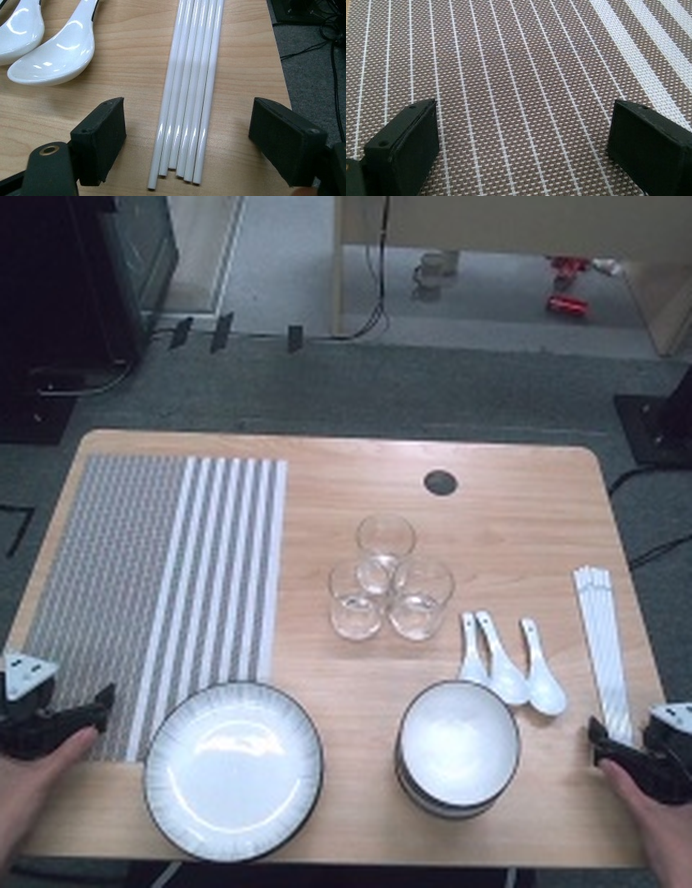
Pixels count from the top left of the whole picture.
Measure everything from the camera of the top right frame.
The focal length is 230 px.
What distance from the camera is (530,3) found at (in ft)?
0.494

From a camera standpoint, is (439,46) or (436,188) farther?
(439,46)

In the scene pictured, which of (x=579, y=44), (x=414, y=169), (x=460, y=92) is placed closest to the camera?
(x=414, y=169)

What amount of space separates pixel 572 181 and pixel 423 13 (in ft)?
0.418

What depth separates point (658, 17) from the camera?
0.149m

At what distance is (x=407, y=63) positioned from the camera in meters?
0.121

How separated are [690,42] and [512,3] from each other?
0.351 feet

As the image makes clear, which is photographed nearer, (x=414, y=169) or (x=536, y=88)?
(x=414, y=169)

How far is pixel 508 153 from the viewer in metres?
0.100

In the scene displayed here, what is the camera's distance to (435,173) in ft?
0.308

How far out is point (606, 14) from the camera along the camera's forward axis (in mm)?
149

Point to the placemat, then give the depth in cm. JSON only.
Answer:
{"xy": [517, 63], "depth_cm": 12.5}

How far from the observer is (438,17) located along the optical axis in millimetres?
140

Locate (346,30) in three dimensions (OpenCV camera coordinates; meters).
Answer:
(-0.103, -0.040, 0.132)

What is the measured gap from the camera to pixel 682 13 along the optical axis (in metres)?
0.152

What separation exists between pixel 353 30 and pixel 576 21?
13.4cm

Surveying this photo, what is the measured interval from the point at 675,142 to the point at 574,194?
45 mm

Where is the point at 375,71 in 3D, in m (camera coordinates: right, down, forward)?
(-0.076, -0.014, 0.118)
